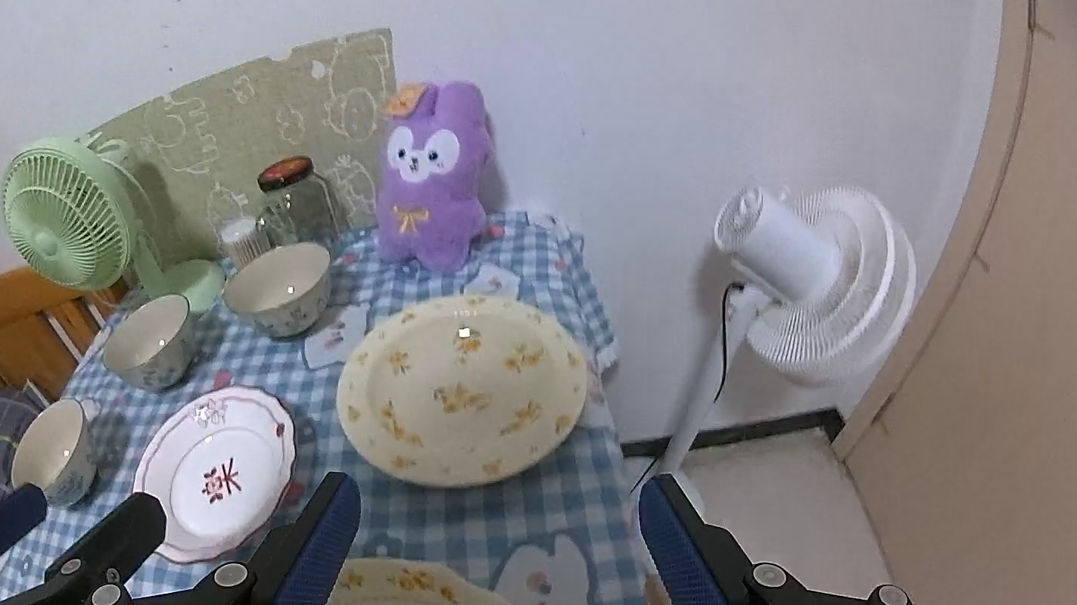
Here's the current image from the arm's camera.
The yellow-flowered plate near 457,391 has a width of 20.2 cm.
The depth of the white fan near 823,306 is 47.0 cm.
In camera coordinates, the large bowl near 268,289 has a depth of 47.9 cm.
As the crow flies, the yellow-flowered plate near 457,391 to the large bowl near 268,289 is 26.1 cm.
